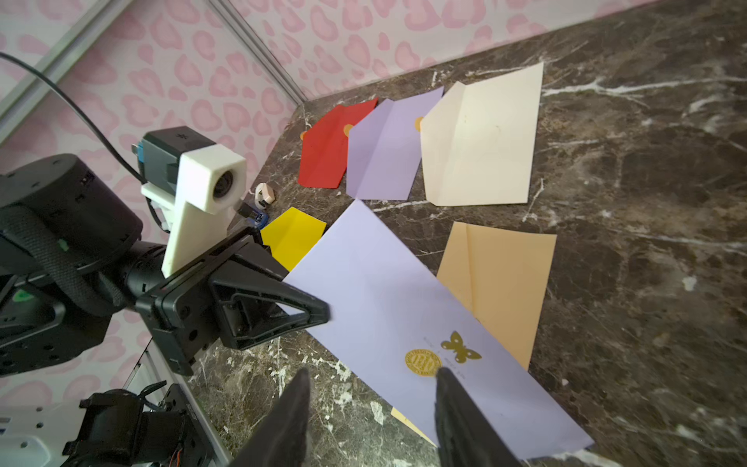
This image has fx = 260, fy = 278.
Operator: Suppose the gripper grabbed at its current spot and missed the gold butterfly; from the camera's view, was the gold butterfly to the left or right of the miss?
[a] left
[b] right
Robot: b
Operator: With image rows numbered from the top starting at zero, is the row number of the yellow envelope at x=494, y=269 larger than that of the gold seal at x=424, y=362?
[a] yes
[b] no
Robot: b
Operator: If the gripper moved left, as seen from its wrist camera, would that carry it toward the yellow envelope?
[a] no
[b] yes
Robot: a
